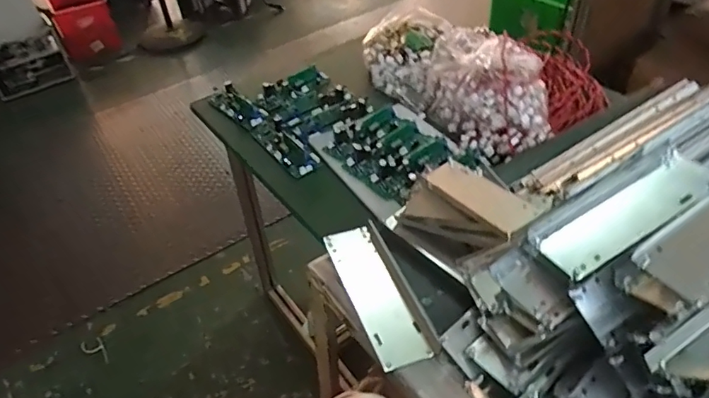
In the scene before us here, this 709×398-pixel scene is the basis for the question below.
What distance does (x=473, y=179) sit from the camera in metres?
0.70

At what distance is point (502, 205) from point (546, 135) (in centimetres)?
30.7

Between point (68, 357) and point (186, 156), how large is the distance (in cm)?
102.4

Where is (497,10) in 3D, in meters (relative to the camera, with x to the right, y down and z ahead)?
(0.640, -0.845, 2.270)

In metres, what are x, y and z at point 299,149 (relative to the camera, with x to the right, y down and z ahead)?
(-0.102, -0.092, 0.925)

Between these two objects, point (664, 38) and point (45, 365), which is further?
point (664, 38)

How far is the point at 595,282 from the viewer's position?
18.72 inches

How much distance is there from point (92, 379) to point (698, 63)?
7.967ft

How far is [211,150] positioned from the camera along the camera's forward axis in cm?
213.1

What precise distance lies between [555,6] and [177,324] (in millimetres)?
1890

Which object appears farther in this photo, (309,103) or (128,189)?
(128,189)

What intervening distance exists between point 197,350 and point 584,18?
185.0 centimetres

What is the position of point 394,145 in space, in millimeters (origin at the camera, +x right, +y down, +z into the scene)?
(72, -98, 915)

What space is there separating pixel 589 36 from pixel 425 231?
182.5cm

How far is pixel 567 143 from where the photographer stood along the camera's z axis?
817 mm

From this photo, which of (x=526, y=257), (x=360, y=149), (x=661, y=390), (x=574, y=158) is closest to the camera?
(x=661, y=390)

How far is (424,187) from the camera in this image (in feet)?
2.31

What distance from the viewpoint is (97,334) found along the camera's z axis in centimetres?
150.8

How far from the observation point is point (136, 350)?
56.80 inches

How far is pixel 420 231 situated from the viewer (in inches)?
26.70

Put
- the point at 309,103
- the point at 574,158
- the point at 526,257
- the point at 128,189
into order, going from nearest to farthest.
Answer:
1. the point at 526,257
2. the point at 574,158
3. the point at 309,103
4. the point at 128,189

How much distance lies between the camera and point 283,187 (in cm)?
94.6

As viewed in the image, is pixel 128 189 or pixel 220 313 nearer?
pixel 220 313
